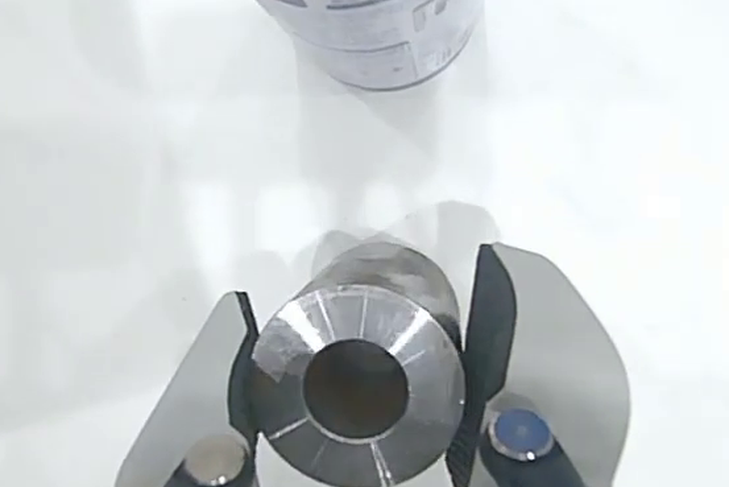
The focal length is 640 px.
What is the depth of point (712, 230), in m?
0.150
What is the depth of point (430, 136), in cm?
15.4
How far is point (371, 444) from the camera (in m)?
0.099
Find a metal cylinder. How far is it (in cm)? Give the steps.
Location: (356, 383)
Endpoints: (253, 365), (462, 365)
Apparent size = 462 - 253 = 209 px
True size ≈ 3.3 cm
Distance = focal length · true size / apparent size = 640 · 3.3 / 209 = 10.1 cm
